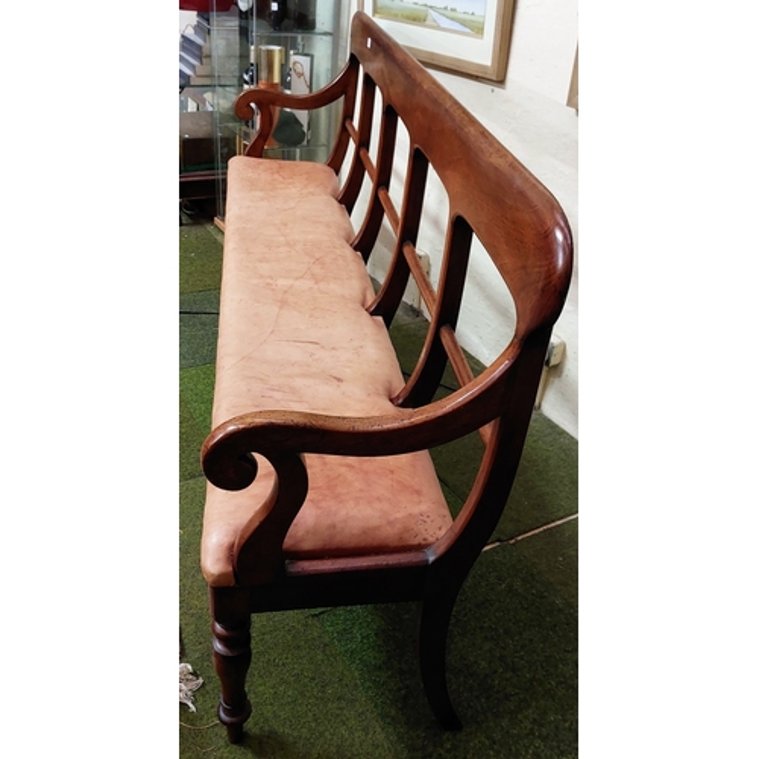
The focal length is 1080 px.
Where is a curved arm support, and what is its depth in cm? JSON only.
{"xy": [355, 428], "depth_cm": 203.4}
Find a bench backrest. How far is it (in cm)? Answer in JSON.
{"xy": [471, 213], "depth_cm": 237.7}
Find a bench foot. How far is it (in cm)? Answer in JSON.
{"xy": [436, 658], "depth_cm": 249.0}
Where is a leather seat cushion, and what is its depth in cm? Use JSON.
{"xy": [308, 369], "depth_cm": 269.5}
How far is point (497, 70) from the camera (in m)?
3.508
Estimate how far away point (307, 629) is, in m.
2.821
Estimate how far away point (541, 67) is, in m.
3.338
